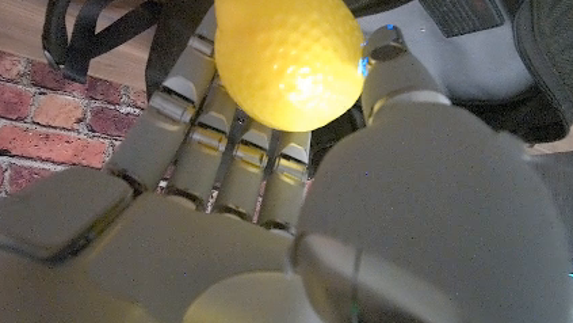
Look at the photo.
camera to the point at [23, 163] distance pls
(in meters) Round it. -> I'd say 0.54 m.
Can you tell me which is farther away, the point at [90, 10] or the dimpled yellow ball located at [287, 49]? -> It would be the point at [90, 10].
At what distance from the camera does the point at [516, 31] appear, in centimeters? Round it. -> I'd estimate 20 cm.
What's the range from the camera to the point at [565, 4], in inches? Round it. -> Looks like 7 in.
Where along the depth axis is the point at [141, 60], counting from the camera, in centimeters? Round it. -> I'd say 49 cm.
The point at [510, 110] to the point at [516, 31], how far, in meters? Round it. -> The distance is about 0.17 m.
